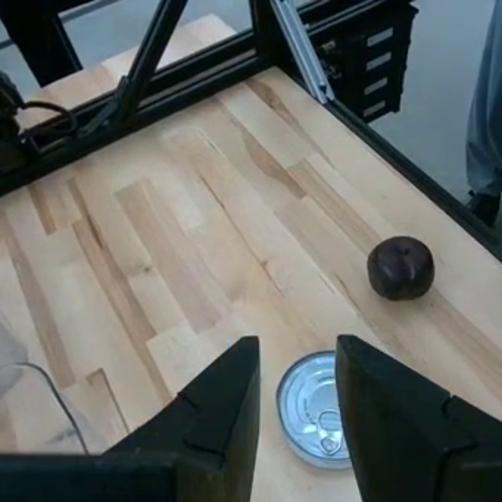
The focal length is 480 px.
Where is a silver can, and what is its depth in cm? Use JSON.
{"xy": [321, 429], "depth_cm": 34.9}
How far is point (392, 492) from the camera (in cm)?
7.5
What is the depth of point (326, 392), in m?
0.36
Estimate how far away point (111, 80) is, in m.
0.66
